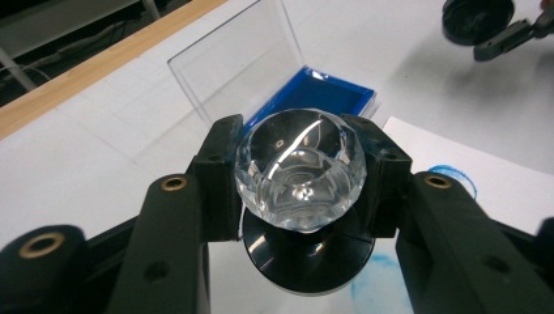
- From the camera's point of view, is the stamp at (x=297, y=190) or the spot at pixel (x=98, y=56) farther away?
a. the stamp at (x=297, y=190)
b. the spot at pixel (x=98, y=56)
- b
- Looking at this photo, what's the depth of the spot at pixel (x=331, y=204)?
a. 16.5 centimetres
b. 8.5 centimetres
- b
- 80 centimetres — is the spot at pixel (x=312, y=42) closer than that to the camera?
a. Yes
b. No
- a
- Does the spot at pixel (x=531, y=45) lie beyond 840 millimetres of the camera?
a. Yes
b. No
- b
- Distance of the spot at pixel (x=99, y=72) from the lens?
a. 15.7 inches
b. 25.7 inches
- a
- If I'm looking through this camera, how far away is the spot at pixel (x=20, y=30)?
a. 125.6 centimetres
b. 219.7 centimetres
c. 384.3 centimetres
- a
